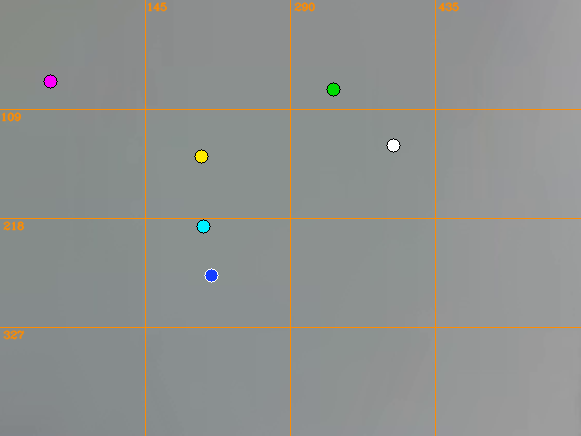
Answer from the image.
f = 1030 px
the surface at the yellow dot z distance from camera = 429 mm
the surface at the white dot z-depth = 440 mm
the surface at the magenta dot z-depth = 439 mm
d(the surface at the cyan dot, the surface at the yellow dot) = 33 mm
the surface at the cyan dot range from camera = 414 mm
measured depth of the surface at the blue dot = 404 mm
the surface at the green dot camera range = 451 mm
